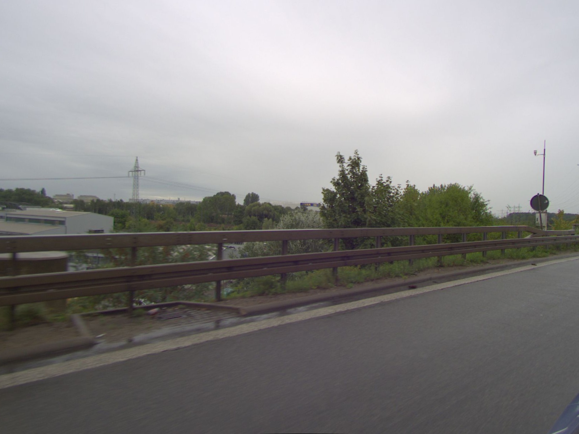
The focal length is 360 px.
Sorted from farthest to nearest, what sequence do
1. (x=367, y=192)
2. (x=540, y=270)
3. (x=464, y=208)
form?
(x=464, y=208) → (x=367, y=192) → (x=540, y=270)

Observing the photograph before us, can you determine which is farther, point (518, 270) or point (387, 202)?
point (387, 202)

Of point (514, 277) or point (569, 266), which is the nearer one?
point (514, 277)

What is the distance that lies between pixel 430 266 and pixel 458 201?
28.3ft

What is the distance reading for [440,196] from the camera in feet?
56.5

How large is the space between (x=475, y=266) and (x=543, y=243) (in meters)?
7.52

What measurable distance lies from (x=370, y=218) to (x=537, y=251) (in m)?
6.12

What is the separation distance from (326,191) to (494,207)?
9.33m

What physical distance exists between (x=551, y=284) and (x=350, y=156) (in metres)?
9.29

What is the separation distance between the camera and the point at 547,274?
8.80 metres

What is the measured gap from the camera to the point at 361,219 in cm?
1479

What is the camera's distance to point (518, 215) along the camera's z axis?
21.0 m

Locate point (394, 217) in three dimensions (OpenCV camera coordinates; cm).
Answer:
(428, 4, 1439)

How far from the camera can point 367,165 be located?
15.3 metres

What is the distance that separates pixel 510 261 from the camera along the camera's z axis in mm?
10847

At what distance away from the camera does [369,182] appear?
51.9ft

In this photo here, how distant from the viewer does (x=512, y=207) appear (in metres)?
21.4

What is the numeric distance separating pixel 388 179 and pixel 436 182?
3877cm

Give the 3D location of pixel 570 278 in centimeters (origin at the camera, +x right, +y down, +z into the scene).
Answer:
(655, 137, 808)

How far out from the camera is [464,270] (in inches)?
359

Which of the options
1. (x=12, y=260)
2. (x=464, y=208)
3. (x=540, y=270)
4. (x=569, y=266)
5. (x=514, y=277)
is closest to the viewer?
(x=12, y=260)

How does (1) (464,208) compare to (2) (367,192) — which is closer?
(2) (367,192)

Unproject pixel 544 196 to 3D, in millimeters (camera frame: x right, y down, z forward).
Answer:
(11610, -893, 15802)
